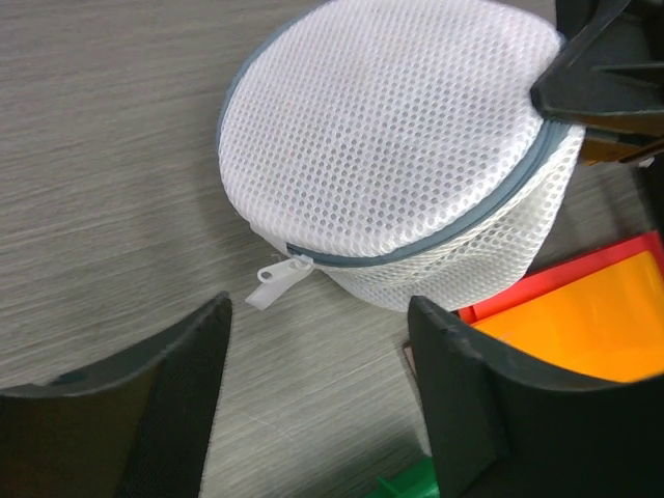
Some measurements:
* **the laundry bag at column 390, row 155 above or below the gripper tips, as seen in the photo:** Above.
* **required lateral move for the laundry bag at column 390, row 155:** Right.
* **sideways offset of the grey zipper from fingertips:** 92 millimeters to the right.
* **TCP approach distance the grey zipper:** 58 millimeters.
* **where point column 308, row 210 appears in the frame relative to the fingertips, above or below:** Above.
